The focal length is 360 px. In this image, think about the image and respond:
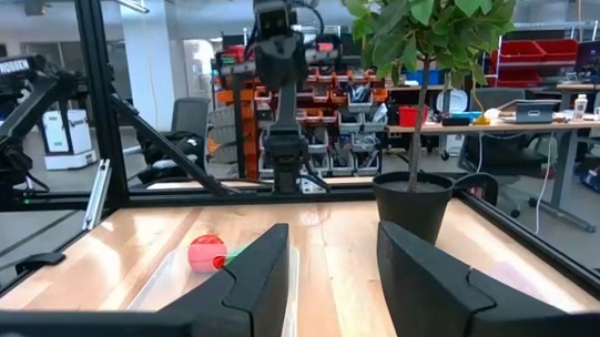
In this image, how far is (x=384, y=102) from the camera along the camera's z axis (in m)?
2.27

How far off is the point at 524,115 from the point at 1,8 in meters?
5.83

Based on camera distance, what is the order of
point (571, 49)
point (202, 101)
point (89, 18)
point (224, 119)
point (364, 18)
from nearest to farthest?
point (364, 18)
point (89, 18)
point (202, 101)
point (224, 119)
point (571, 49)

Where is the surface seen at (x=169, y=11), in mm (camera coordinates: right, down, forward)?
(-1762, -2109, 4819)

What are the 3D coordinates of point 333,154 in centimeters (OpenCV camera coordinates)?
(21.9, -9.1, 238.1)

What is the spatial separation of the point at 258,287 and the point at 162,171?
6.743 feet

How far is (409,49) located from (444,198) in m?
0.22

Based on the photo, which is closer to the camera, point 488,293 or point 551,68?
point 488,293

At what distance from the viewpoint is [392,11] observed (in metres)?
0.40

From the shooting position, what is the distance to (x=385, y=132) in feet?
7.64

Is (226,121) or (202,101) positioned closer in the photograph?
(202,101)

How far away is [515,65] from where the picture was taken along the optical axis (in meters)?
3.97

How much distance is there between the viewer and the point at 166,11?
15.785ft

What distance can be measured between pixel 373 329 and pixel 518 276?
195 mm

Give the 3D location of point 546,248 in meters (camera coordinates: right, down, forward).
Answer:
(0.343, 0.112, 0.494)

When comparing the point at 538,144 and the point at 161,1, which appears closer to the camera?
the point at 538,144

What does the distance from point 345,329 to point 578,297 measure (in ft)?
0.90

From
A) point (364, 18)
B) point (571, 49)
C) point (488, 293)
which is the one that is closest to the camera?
point (488, 293)

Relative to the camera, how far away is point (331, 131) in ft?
7.63

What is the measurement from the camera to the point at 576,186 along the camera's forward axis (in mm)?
3352

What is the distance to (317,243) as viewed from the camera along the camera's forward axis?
56.8 cm

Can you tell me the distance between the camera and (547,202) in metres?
2.90

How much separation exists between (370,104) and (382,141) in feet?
0.89
